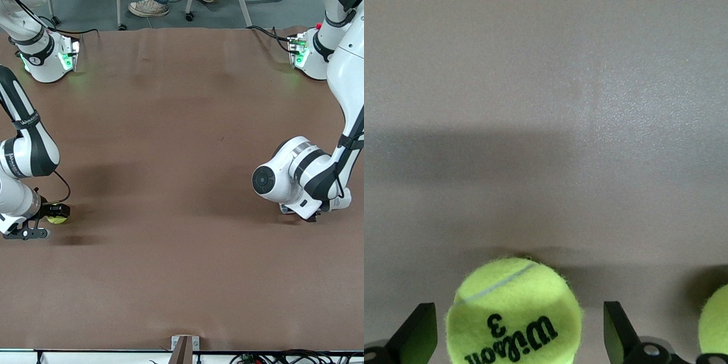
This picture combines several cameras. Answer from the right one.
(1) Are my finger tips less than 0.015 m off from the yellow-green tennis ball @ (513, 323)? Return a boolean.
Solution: false
